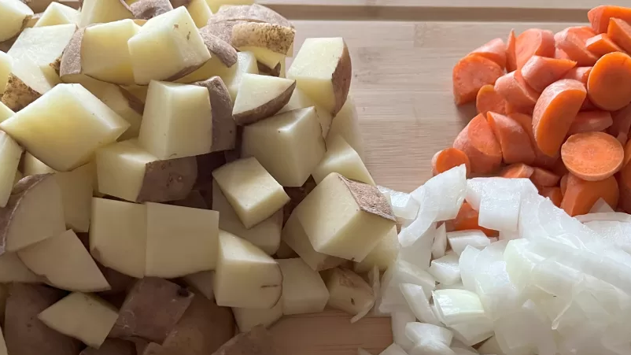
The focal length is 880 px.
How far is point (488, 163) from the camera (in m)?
0.299
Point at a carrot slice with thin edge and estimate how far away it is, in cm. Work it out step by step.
Pixel: (592, 156)
Edges: (560, 153), (624, 158)
Apparent span = sqrt((624 - 560)^2 + (158 - 153)^2) = 64 px
Physical span: about 2.0 cm
Distance = focal length * physical span / apparent span = 880 * 2.0 / 64 = 27.5 cm
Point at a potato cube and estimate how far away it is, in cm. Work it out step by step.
Pixel: (64, 126)
Edges: (3, 129), (126, 123)
Apparent span = sqrt((126 - 3)^2 + (129 - 123)^2) = 123 px
Physical span: about 3.3 cm
Distance = focal length * physical span / apparent span = 880 * 3.3 / 123 = 23.6 cm
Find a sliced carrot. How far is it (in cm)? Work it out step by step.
Pixel: (556, 113)
Edges: (541, 151), (570, 79)
Apparent span = sqrt((570 - 541)^2 + (151 - 79)^2) = 78 px
Physical span: about 2.5 cm
Distance = focal length * physical span / apparent span = 880 * 2.5 / 78 = 28.2 cm
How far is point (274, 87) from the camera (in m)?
0.253
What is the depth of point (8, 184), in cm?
23.9
